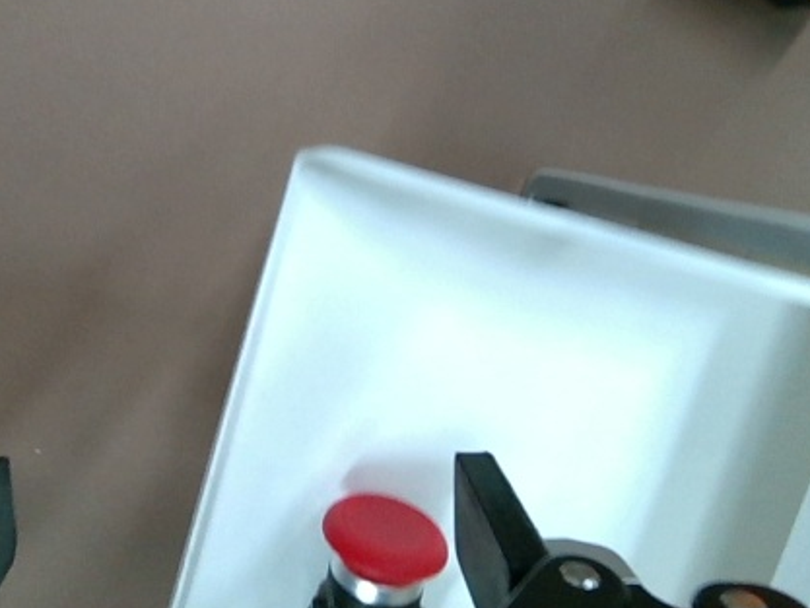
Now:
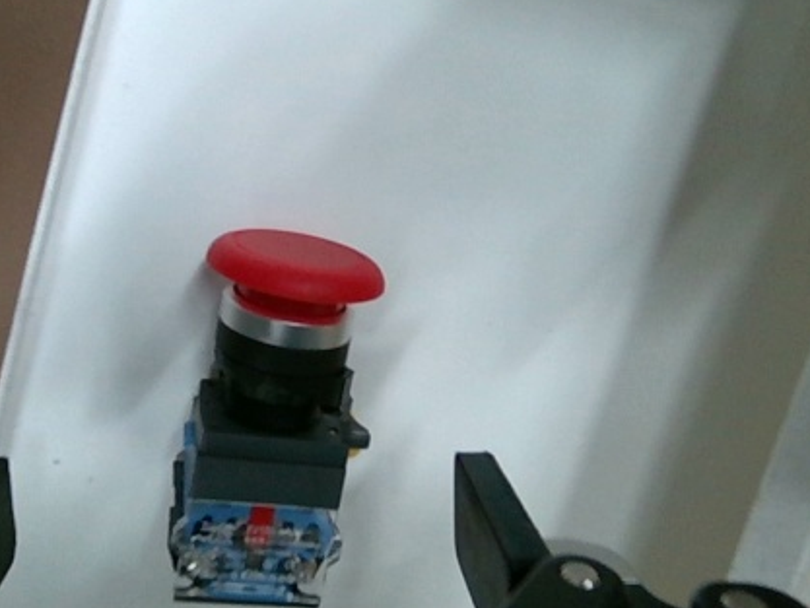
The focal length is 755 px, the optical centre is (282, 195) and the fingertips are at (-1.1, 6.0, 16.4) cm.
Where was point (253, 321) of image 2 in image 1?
[353, 580]
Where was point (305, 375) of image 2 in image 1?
out of view
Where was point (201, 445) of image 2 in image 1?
out of view
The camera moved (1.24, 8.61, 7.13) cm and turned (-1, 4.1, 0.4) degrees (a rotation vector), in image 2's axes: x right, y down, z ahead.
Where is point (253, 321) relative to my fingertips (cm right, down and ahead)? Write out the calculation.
Match in image 1: (353, 580)
Lens distortion: small
Corrected for the turn = (353, 580) rotated by (1, -4.1, -0.4) degrees = (301, 562)
Disparity in y = 562 - 321 = 241 px
Pixels from centre = 562 - 195 = 367 px
Depth = (focal length * move down - pixels from centre * move ahead) / disparity = (755 * 8.61 - 367 * 7.13) / 241 = (6500.55 - 2616.71) / 241 = 3883.84 / 241 = 16.1 cm
Right of the camera = (x - centre x) * depth / focal length = (253 - 282) * 16.1 / 755 = -0.6 cm
Down from the camera = (y - centre y) * depth / focal length = (321 - 195) * 16.1 / 755 = 2.7 cm
Offset = (right, down, depth) - fingertips = (-0.6, 2.7, 16.1) - (-1.1, 6.0, 16.4) = (0.5, -3.3, -0.3) cm
If I closed now, would that point be between the fingertips? no
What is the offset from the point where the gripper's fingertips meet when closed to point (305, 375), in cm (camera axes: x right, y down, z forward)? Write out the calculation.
Match in image 1: out of view, so can't triangulate
Depth ~ 15.6 cm
Right of the camera = (x - centre x) * depth / focal length = (305 - 282) * 15.6 / 755 = 0.5 cm
Down from the camera = (y - centre y) * depth / focal length = (375 - 195) * 15.6 / 755 = 3.7 cm
Offset = (right, down, depth) - fingertips = (0.5, 3.7, 15.6) - (-1.1, 6.0, 16.4) = (1.6, -2.3, -0.8) cm
If I closed now, would that point be between the fingertips? no
